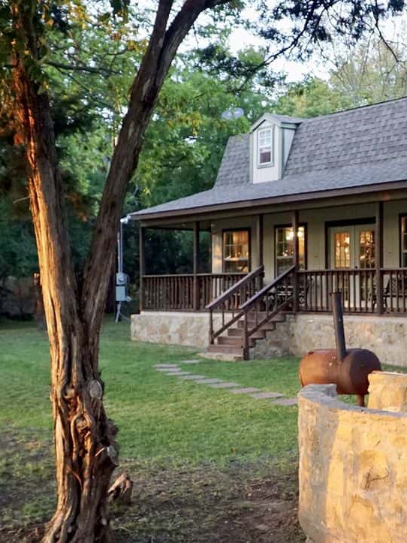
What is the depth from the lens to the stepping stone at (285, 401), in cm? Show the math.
Edge pixels: (270, 401), (297, 401)
Real size parallel to the image plane ≈ 34.8 cm
Size in the image = 297 - 270 = 27 px
Focal length ≈ 810 px
Distance = focal length × real size / size in the image = 810 × 34.8 / 27 = 1044.0 cm
